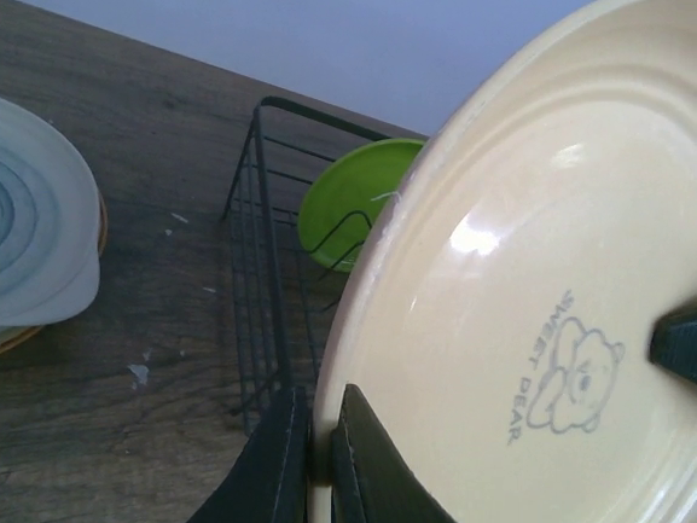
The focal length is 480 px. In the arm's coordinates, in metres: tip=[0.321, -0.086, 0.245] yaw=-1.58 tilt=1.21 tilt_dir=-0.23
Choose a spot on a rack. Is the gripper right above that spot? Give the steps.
Rack: pixel (303, 306)
Spot straight below the gripper: below the image
Gap right in the image: about 0.114 m
Gap up in the image: about 0.194 m
Image right, in the arm's axes = (cos(yaw), sin(yaw)) = (cos(-1.58), sin(-1.58)) = (-0.009, -1.000)
Image up, in the arm's axes = (-sin(yaw), cos(yaw)) = (1.000, -0.009)
Move = gap right * image right + gap up * image up = 0.114 * (-0.009, -1.000) + 0.194 * (1.000, -0.009) = (0.193, -0.116) m
Goal = tip + move = (0.321, -0.086) + (0.193, -0.116) = (0.514, -0.202) m
Length of the move = sqrt(0.193^2 + (-0.116)^2) = 0.225 m
Lined up (within 0.02 m)? 0.225 >= 0.02, so no
